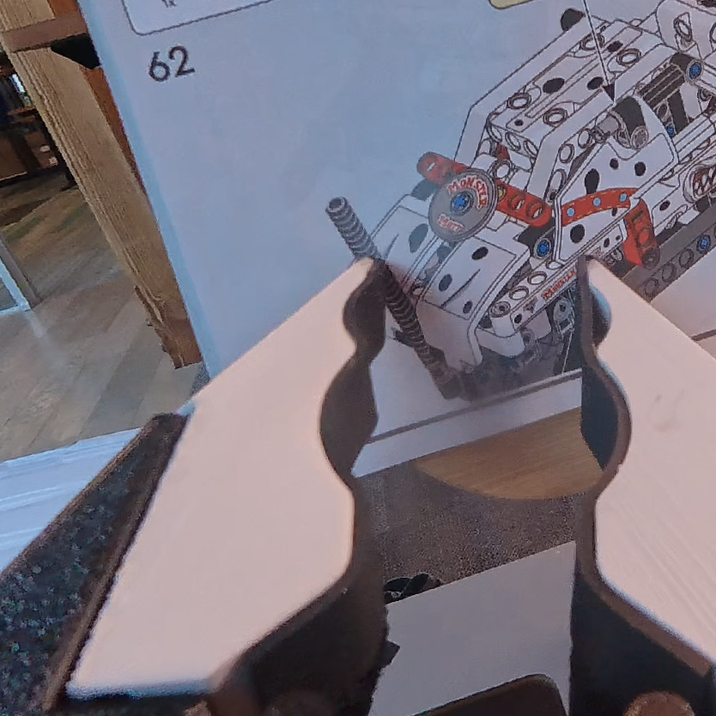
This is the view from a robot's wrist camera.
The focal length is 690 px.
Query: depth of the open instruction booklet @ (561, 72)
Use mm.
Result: 141 mm.
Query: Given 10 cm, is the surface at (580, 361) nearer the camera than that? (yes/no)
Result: No.
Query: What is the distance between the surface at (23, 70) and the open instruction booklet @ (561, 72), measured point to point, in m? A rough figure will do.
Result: 2.26 m.
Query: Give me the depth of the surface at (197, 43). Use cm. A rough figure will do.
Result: 16 cm.
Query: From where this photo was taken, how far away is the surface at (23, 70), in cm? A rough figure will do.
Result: 208 cm.
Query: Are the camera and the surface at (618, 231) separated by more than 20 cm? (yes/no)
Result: No.
